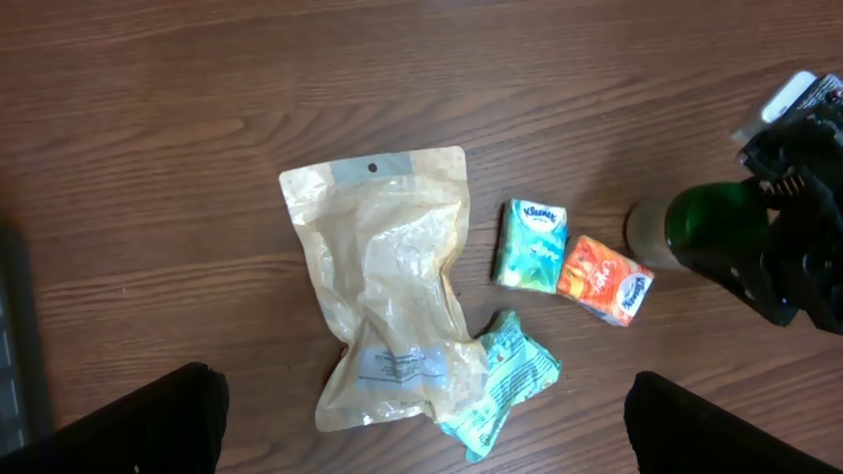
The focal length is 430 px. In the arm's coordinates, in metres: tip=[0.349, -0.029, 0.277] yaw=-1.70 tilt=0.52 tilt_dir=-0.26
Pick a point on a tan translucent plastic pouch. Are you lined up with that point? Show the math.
Tan translucent plastic pouch: pixel (378, 204)
Where the gripper would land: (396, 300)
Gap right in the picture ≈ -0.016 m
Gap up in the picture ≈ 0.075 m
Picture right, in the arm's axes = (cos(yaw), sin(yaw)) = (cos(-1.70), sin(-1.70)) = (-0.129, -0.992)
Picture up, in the arm's axes = (-sin(yaw), cos(yaw)) = (0.992, -0.129)
Move = gap right × picture right + gap up × picture up = -0.016 × (-0.129, -0.992) + 0.075 × (0.992, -0.129) = (0.076, 0.006) m
New position = tip + move = (0.349, -0.029) + (0.076, 0.006) = (0.425, -0.023) m
Distance to move = √(0.076² + 0.006²) = 0.076 m
Lined up (within 0.02 m)? 0.076 ≥ 0.02, so no
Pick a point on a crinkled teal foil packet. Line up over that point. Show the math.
Crinkled teal foil packet: pixel (524, 369)
Where the gripper would land: (396, 300)
Gap right in the picture ≈ 0.106 m
Gap up in the picture ≈ -0.057 m
Picture right, in the arm's axes = (cos(yaw), sin(yaw)) = (cos(-1.70), sin(-1.70)) = (-0.129, -0.992)
Picture up, in the arm's axes = (-sin(yaw), cos(yaw)) = (0.992, -0.129)
Move = gap right × picture right + gap up × picture up = 0.106 × (-0.129, -0.992) + (-0.057) × (0.992, -0.129) = (-0.070, -0.098) m
New position = tip + move = (0.349, -0.029) + (-0.070, -0.098) = (0.279, -0.127) m
Distance to move = √((-0.070)² + (-0.098)²) = 0.120 m
Lined up before the move (within 0.02 m)? 0.120 ≥ 0.02, so no
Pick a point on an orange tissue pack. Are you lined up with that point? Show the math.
Orange tissue pack: pixel (603, 281)
Where the gripper would land: (396, 300)
Gap right in the picture ≈ 0.178 m
Gap up in the picture ≈ 0.016 m
Picture right, in the arm's axes = (cos(yaw), sin(yaw)) = (cos(-1.70), sin(-1.70)) = (-0.129, -0.992)
Picture up, in the arm's axes = (-sin(yaw), cos(yaw)) = (0.992, -0.129)
Move = gap right × picture right + gap up × picture up = 0.178 × (-0.129, -0.992) + 0.016 × (0.992, -0.129) = (-0.007, -0.179) m
New position = tip + move = (0.349, -0.029) + (-0.007, -0.179) = (0.342, -0.208) m
Distance to move = √((-0.007)² + (-0.179)²) = 0.179 m
Lined up (within 0.02 m)? 0.179 ≥ 0.02, so no
